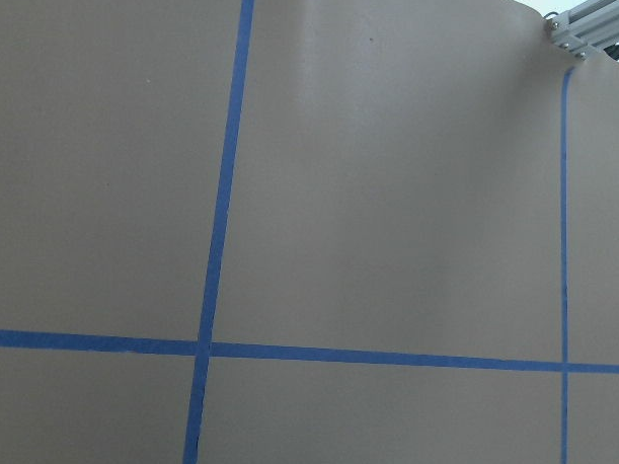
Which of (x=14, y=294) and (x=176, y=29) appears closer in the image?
(x=14, y=294)

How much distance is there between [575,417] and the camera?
509 mm

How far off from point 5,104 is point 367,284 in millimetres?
290

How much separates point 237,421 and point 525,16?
52.7cm

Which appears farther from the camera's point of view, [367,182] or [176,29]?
[367,182]

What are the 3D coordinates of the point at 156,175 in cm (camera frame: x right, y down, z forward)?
(-10.7, -3.9, 32.9)

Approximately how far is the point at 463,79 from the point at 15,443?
0.48 metres

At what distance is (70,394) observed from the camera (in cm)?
29.0

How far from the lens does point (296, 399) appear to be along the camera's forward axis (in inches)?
14.16

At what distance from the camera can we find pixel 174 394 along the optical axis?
318 mm

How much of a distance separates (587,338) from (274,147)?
42.2 cm

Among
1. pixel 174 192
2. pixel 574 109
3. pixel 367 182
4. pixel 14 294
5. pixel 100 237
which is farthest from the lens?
pixel 574 109

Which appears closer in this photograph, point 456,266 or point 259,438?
point 259,438

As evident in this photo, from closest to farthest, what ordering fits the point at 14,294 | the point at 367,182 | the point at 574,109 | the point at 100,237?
the point at 14,294 < the point at 100,237 < the point at 367,182 < the point at 574,109

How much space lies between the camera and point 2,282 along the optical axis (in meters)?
0.28

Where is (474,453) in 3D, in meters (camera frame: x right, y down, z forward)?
(0.153, 0.205, 0.436)

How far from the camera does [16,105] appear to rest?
293mm

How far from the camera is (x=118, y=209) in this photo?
314mm

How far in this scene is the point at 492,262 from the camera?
0.47 meters

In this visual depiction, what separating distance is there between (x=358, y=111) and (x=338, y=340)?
7.81 inches

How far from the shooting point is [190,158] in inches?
13.45

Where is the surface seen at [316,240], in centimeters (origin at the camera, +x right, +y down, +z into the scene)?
(0.6, 0.7, 38.3)

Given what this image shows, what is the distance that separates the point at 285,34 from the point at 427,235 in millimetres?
216
